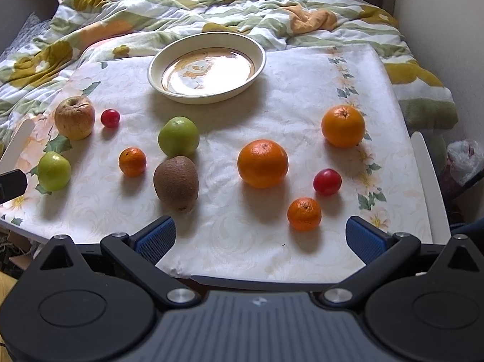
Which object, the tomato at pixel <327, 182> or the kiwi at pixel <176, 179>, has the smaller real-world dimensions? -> The tomato
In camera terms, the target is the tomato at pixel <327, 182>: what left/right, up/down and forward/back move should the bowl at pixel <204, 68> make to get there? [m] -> 0.168 m right, 0.179 m down, 0.152 m back
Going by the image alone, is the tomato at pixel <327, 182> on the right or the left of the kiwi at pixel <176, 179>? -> Right
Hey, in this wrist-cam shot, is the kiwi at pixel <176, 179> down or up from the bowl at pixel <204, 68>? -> Down
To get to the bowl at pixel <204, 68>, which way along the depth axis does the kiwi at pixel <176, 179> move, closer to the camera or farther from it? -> Farther
